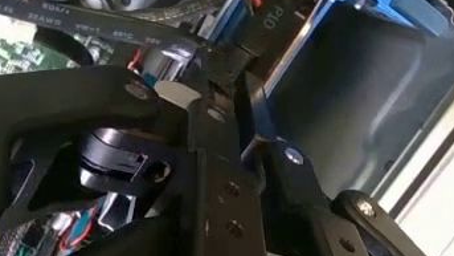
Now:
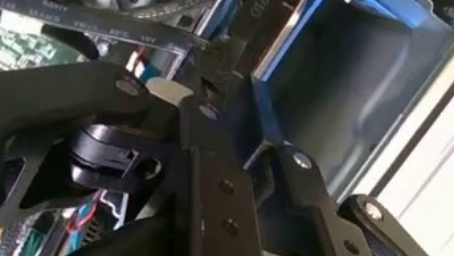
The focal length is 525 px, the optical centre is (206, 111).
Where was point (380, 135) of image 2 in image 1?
[396, 151]
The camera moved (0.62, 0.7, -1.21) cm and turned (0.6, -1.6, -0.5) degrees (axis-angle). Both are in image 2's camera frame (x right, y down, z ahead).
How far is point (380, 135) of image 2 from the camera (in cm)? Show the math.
Match in image 1: (396, 151)
Lens distortion: small
Corrected for the turn = (396, 151) rotated by (-0.6, 1.6, 0.5) degrees = (413, 159)
Parallax in x = 413 - 380 = 33 px
Pixels from centre = 413 - 206 = 207 px
Depth = (focal length * move right - pixels from centre * move ahead) / parallax = (525 * 0.62 - 207 * (-1.21)) / 33 = (325.5 - (-250.47)) / 33 = 575.97 / 33 = 17.5 cm
